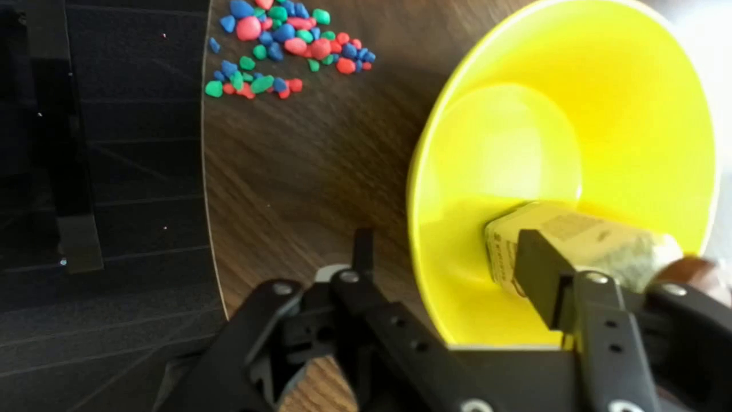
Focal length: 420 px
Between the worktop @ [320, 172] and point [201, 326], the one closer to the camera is the worktop @ [320, 172].
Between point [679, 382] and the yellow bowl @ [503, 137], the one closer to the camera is point [679, 382].
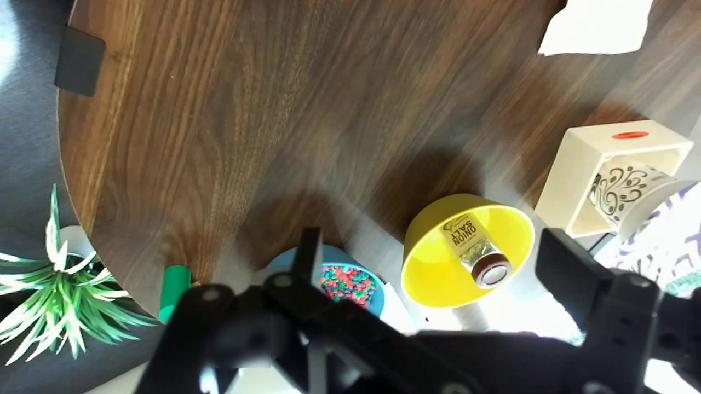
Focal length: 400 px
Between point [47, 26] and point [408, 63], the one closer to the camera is point [408, 63].
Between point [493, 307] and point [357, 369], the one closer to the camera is point [357, 369].
